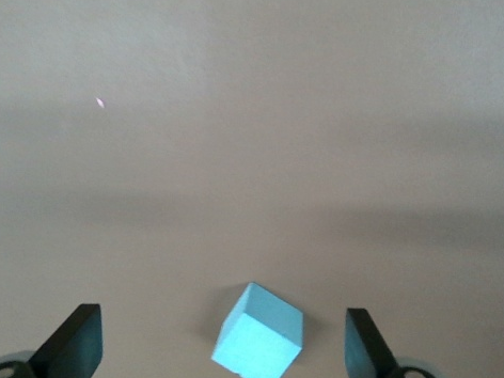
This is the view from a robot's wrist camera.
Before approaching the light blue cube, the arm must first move 2cm right and 11cm down.
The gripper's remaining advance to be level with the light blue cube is 19cm.
